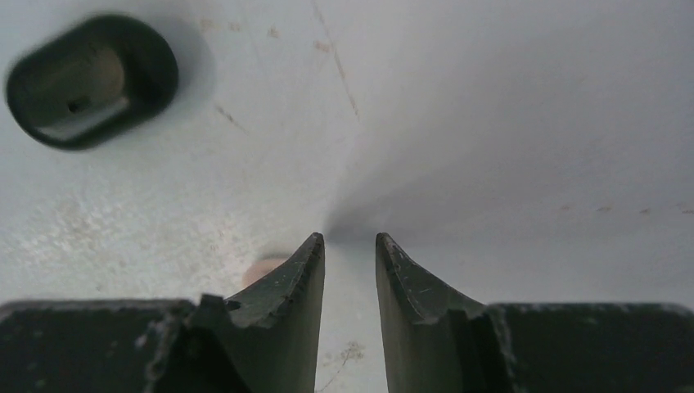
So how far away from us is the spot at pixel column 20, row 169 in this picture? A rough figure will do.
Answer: Approx. 16 centimetres.
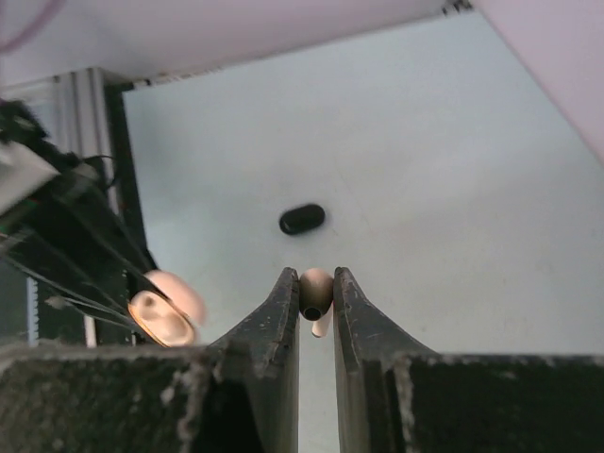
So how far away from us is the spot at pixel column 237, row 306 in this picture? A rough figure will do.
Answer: Approx. 54 centimetres.
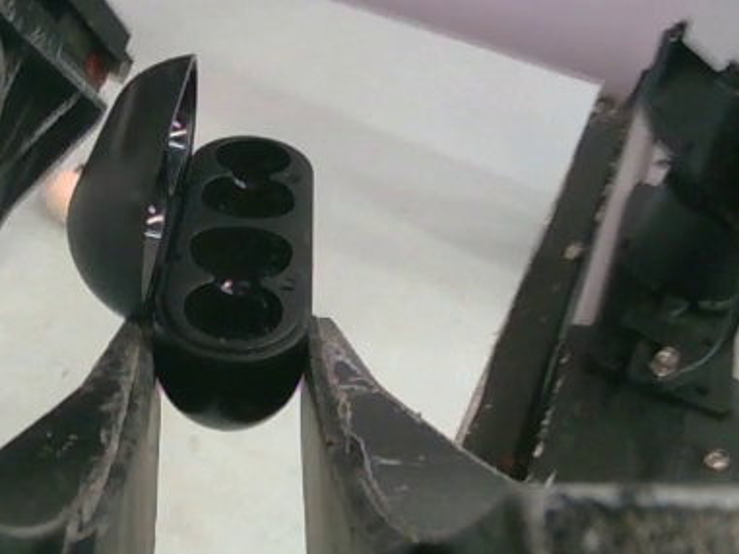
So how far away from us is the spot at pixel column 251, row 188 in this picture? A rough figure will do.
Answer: Approx. 15 centimetres.
